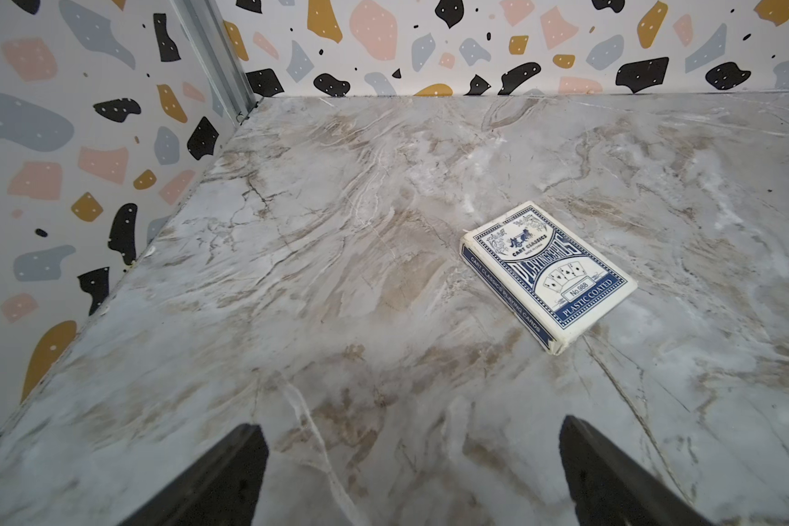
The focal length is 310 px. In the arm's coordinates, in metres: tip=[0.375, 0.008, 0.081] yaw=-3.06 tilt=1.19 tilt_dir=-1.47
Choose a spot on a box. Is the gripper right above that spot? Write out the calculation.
Box: pixel (557, 282)
Spot straight below the gripper: (422, 479)
Error right in the picture ≈ 0.086 m
Error up in the picture ≈ 0.091 m
Picture right, in the arm's axes = (cos(yaw), sin(yaw)) = (cos(-3.06), sin(-3.06)) = (-0.997, -0.082)
Picture up, in the arm's axes = (-sin(yaw), cos(yaw)) = (0.082, -0.997)
Move = error right · picture right + error up · picture up = 0.086 · (-0.997, -0.082) + 0.091 · (0.082, -0.997) = (-0.078, -0.098) m
New position = tip + move = (0.375, 0.008) + (-0.078, -0.098) = (0.297, -0.090) m
Distance to move = √((-0.078)² + (-0.098)²) = 0.125 m
Lined up (within 0.02 m)? 0.125 ≥ 0.02, so no
